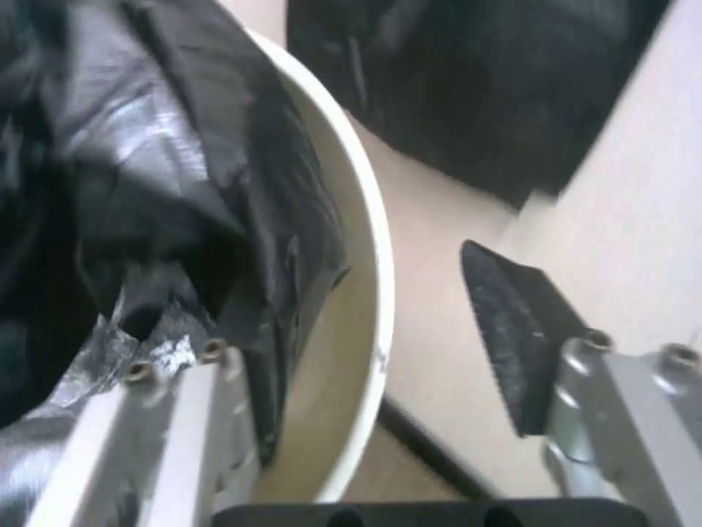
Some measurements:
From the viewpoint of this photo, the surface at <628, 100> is 30 centimeters away.
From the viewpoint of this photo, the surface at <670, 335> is 36 centimeters away.
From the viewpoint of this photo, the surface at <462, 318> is 48 centimeters away.
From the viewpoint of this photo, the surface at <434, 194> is 43 centimeters away.
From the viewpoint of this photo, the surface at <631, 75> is 29 centimeters away.
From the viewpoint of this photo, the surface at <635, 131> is 31 centimeters away.
